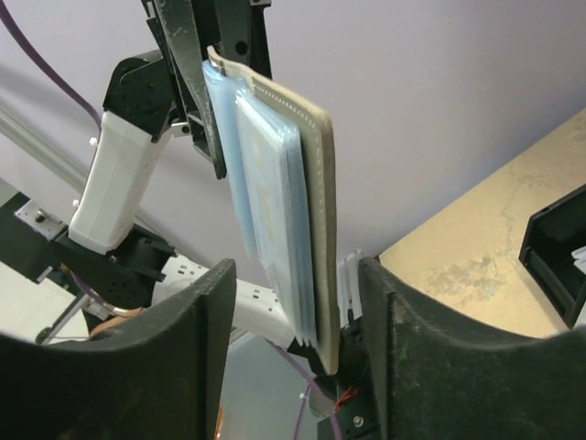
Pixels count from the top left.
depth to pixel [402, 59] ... 23.9in.
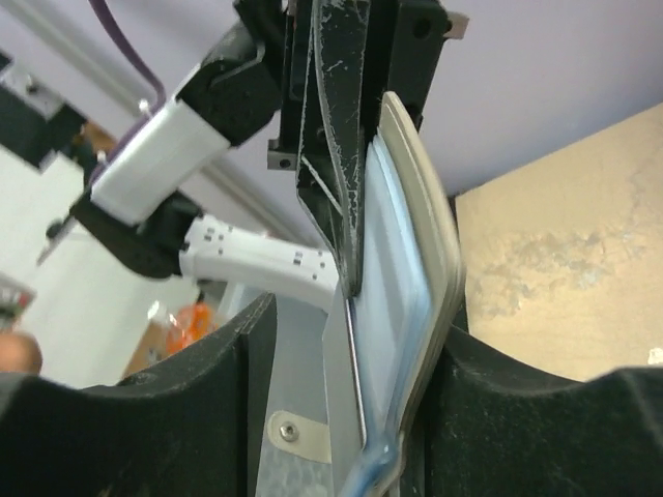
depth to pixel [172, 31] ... 23.0in.
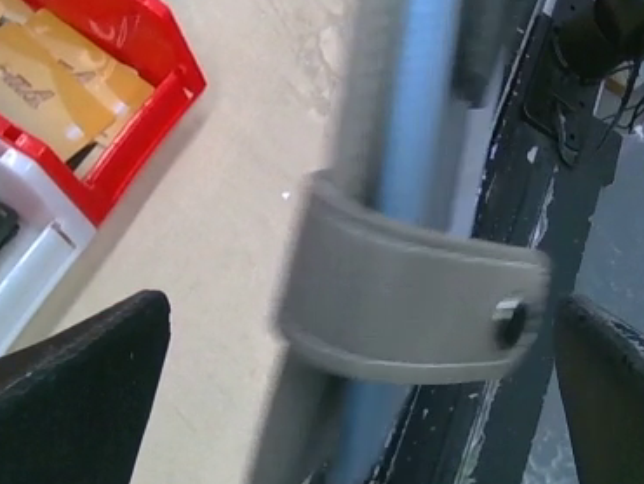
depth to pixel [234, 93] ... 19.4in.
